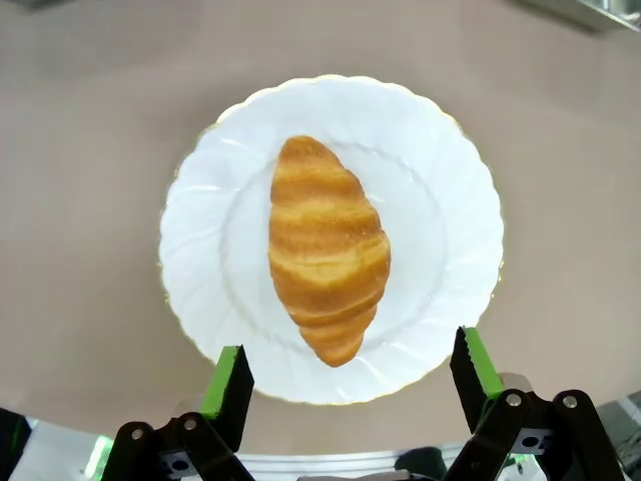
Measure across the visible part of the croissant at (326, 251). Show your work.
Actual size ≈ 6.7 cm
Endpoints: (268, 251), (390, 251)
Apparent size = 390 - 268 = 122 px
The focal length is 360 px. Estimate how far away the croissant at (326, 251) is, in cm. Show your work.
Depth = focal length × actual size / apparent size = 360 × 6.7 / 122 = 19.8 cm
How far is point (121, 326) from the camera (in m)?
0.244
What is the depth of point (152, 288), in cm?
23.5
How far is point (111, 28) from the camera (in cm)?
17.5
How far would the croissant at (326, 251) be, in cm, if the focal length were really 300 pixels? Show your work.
Depth = focal length × actual size / apparent size = 300 × 6.7 / 122 = 16.5 cm
